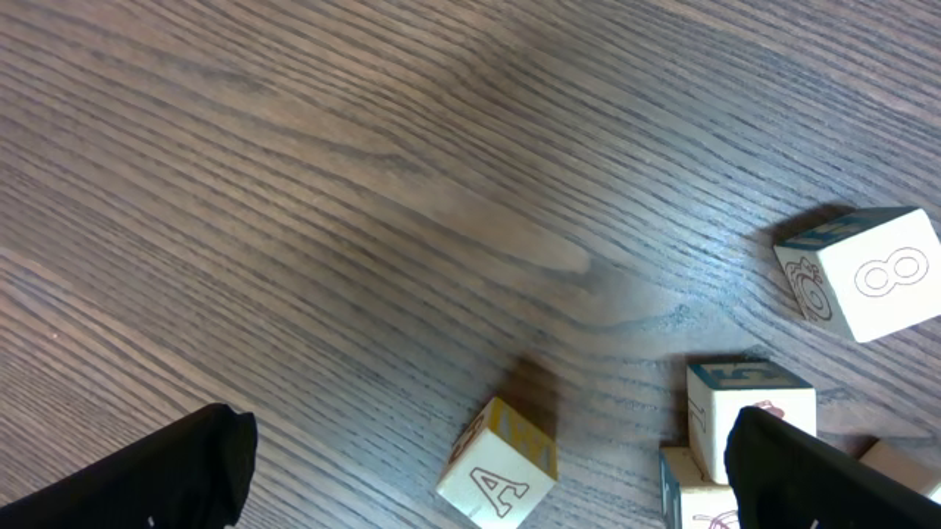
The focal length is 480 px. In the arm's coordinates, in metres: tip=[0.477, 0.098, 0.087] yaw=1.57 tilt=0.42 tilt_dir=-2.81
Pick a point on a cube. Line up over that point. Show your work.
Cube: at (863, 276)
Spot straight below the gripper: (504, 338)
Gap right in the image ≈ 0.107 m
Gap up in the image ≈ 0.029 m
Image right, in the arm's axes = (cos(yaw), sin(yaw)) = (cos(1.57), sin(1.57)) = (0.001, 1.000)
Image up, in the arm's axes = (-sin(yaw), cos(yaw)) = (-1.000, 0.001)
Move = gap right × image right + gap up × image up = 0.107 × (0.001, 1.000) + 0.029 × (-1.000, 0.001) = (-0.029, 0.107) m
New position = tip + move = (0.477, 0.098) + (-0.029, 0.107) = (0.448, 0.205) m
Length of the move = √((-0.029)² + 0.107²) = 0.111 m
Lined up already (within 0.02 m)? 0.111 ≥ 0.02, so no
